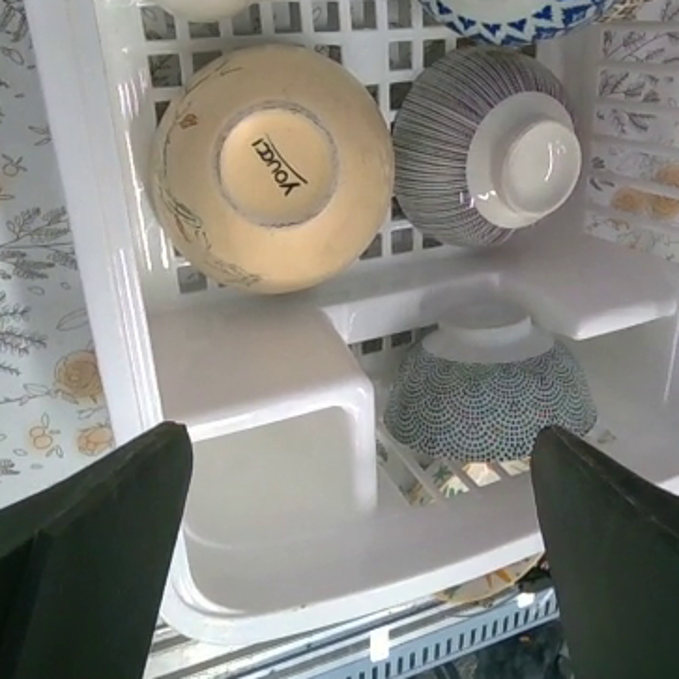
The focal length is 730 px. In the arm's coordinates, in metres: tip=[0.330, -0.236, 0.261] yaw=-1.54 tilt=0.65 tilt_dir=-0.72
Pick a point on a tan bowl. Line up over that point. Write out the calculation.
Tan bowl: at (274, 152)
Where the gripper would land: (130, 198)
Gap right in the image ≈ 0.043 m
Gap up in the image ≈ 0.031 m
Image right, in the arm's axes = (cos(yaw), sin(yaw)) = (cos(-1.54), sin(-1.54)) = (0.031, -1.000)
Image up, in the arm's axes = (-sin(yaw), cos(yaw)) = (1.000, 0.031)
Move = gap right × image right + gap up × image up = 0.043 × (0.031, -1.000) + 0.031 × (1.000, 0.031) = (0.032, -0.042) m
New position = tip + move = (0.330, -0.236) + (0.032, -0.042) = (0.362, -0.278) m
Length of the move = √(0.032² + (-0.042)²) = 0.053 m
Lined up before moving (within 0.02 m)? 0.053 ≥ 0.02, so no
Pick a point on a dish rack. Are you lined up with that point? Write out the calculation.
Dish rack: at (303, 535)
Where the gripper would land: (130, 198)
Gap right in the image ≈ 0.042 m
Gap up in the image ≈ -0.140 m
Image right, in the arm's axes = (cos(yaw), sin(yaw)) = (cos(-1.54), sin(-1.54)) = (0.031, -1.000)
Image up, in the arm's axes = (-sin(yaw), cos(yaw)) = (1.000, 0.031)
Move = gap right × image right + gap up × image up = 0.042 × (0.031, -1.000) + (-0.140) × (1.000, 0.031) = (-0.139, -0.046) m
New position = tip + move = (0.330, -0.236) + (-0.139, -0.046) = (0.191, -0.282) m
Length of the move = √((-0.139)² + (-0.046)²) = 0.146 m
Lined up (within 0.02 m)? 0.146 ≥ 0.02, so no
